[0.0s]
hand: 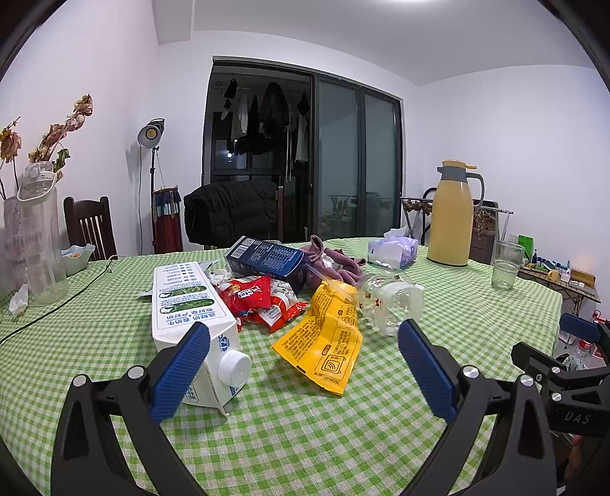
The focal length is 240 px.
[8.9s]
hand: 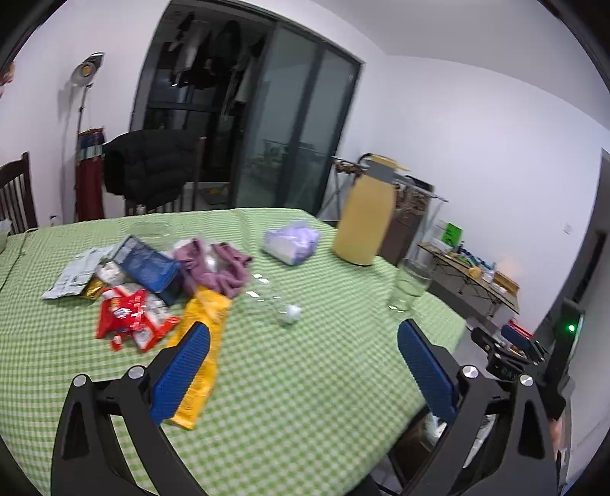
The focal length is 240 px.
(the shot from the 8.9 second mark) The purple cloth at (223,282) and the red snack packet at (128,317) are 190 mm apart.
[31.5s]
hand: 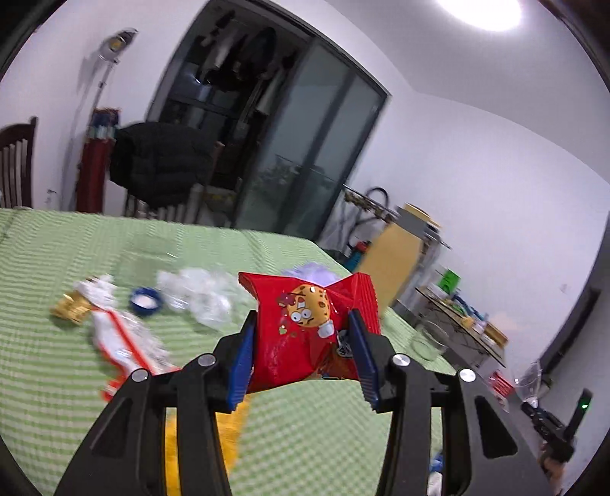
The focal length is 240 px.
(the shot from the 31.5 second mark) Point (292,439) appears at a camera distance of 230 mm.
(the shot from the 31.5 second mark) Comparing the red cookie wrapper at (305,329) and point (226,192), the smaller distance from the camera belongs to the red cookie wrapper at (305,329).
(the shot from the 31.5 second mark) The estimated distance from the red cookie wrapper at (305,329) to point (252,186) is 2226 mm.
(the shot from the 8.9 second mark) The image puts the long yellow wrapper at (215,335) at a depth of 325 mm.
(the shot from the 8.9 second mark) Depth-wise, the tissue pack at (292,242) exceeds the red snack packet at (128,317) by 291 mm.
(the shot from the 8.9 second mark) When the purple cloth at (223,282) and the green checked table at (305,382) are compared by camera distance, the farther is the purple cloth.
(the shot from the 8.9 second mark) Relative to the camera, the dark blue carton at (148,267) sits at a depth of 331 mm.
